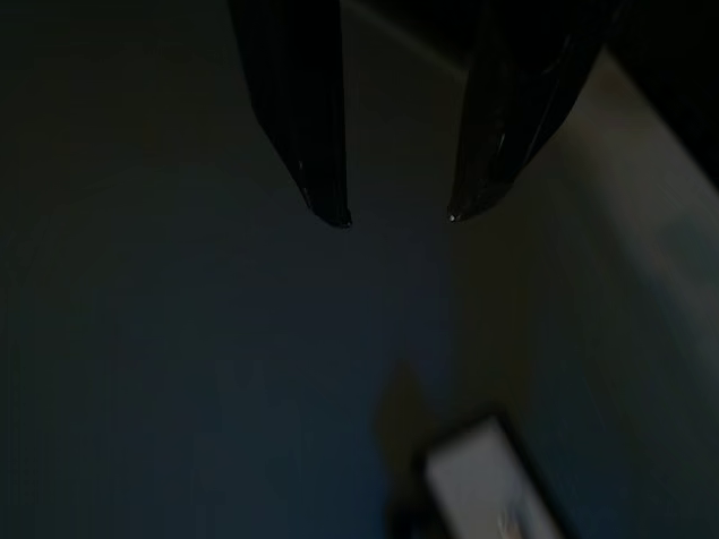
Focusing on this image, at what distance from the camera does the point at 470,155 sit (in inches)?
3.63

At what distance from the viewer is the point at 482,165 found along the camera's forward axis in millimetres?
87

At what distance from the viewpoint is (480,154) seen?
0.284 feet

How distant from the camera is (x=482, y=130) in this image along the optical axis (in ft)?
0.276

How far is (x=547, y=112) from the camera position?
0.243ft

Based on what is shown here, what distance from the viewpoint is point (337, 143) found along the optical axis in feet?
0.265

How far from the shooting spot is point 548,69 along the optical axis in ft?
0.219
